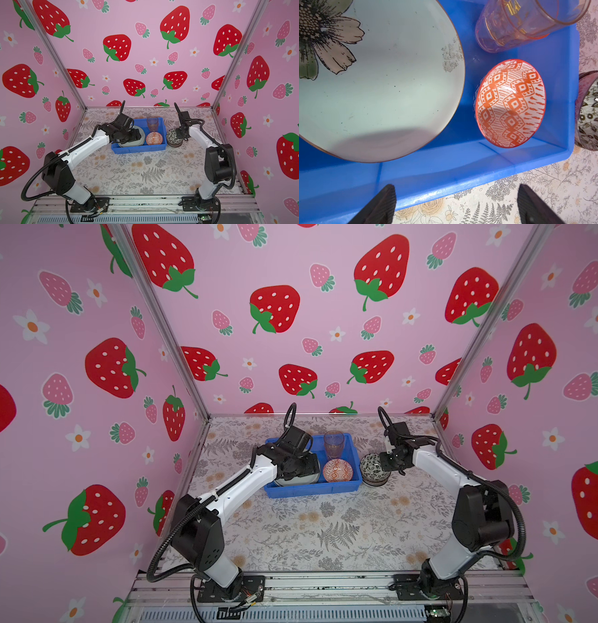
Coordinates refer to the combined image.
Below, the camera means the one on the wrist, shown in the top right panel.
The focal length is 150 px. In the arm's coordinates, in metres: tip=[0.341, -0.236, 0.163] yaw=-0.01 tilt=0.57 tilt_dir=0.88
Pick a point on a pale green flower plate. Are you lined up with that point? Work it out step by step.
Pale green flower plate: pixel (362, 62)
Where the gripper would land: (423, 145)
Gap right in the picture ~ -0.066 m
Gap up in the picture ~ 0.094 m
Picture right, in the arm's axes = (cos(yaw), sin(yaw)) = (cos(-0.01), sin(-0.01)) = (1.000, -0.010)
Picture up, in the arm's axes = (-sin(yaw), cos(yaw)) = (0.010, 1.000)
Move = gap right * picture right + gap up * picture up = -0.066 * (1.000, -0.010) + 0.094 * (0.010, 1.000) = (-0.065, 0.095) m
Goal = tip + move = (0.341, -0.236) + (-0.065, 0.095) = (0.276, -0.141) m
Distance to move = sqrt((-0.065)**2 + 0.095**2) = 0.115 m
Lined up (within 0.02 m)? 0.115 >= 0.02, so no
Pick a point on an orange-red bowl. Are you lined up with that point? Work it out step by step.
Orange-red bowl: pixel (509, 103)
Where the gripper would land: (423, 145)
Gap right in the picture ~ 0.153 m
Gap up in the picture ~ 0.048 m
Picture right, in the arm's axes = (cos(yaw), sin(yaw)) = (cos(-0.01), sin(-0.01)) = (1.000, -0.010)
Picture up, in the arm's axes = (-sin(yaw), cos(yaw)) = (0.010, 1.000)
Move = gap right * picture right + gap up * picture up = 0.153 * (1.000, -0.010) + 0.048 * (0.010, 1.000) = (0.153, 0.046) m
Goal = tip + move = (0.341, -0.236) + (0.153, 0.046) = (0.494, -0.190) m
Distance to move = sqrt(0.153**2 + 0.046**2) = 0.160 m
Lined up (within 0.02 m)? 0.160 >= 0.02, so no
